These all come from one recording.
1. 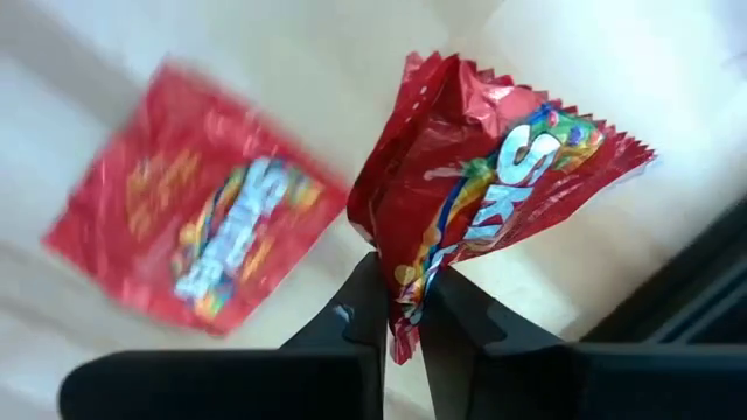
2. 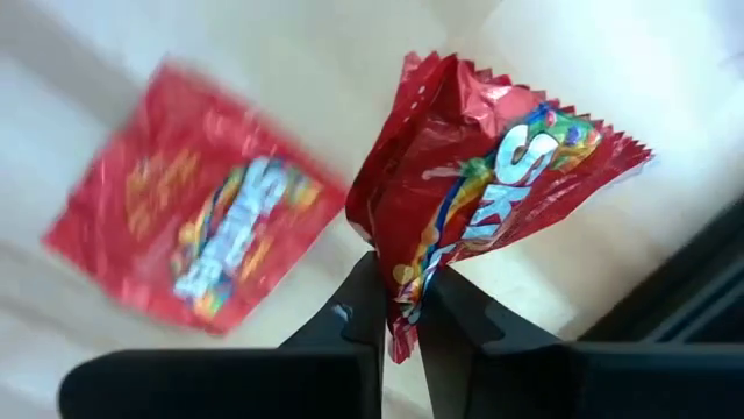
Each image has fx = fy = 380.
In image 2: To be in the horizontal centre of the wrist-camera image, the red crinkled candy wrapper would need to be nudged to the right.
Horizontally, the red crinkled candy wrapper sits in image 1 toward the left.
